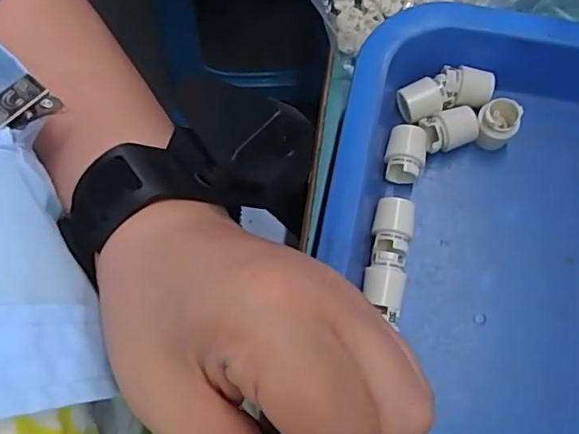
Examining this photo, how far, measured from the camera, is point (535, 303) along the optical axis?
0.277 meters

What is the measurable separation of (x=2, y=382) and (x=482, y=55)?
26.7cm

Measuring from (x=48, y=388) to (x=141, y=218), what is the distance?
59 millimetres

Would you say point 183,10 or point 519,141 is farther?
point 183,10

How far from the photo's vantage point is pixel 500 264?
0.283 m

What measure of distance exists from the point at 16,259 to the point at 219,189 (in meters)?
0.069

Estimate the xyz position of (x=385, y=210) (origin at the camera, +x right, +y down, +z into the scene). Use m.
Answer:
(0.049, -0.003, 0.280)

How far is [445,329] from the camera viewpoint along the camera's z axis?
0.277 meters

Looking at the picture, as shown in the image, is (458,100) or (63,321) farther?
(458,100)

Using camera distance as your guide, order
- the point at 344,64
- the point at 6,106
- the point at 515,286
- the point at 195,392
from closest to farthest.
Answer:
the point at 195,392, the point at 6,106, the point at 515,286, the point at 344,64

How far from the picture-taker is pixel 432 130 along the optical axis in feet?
0.953

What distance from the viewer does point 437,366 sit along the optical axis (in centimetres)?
27.2

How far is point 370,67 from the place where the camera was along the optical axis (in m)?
0.285

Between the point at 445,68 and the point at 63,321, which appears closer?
the point at 63,321

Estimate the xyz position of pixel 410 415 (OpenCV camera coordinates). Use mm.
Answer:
(30, 50, 138)

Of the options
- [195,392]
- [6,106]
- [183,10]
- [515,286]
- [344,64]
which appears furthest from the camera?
[183,10]

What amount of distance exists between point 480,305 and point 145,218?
177 millimetres

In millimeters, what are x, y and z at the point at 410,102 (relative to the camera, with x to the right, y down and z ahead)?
(65, -61, 295)

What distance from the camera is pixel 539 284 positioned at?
0.918 feet

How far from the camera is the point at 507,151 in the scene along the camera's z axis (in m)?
0.305

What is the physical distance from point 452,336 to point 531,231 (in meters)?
0.072

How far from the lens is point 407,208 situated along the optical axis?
0.280 metres

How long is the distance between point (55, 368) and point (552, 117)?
0.922 feet
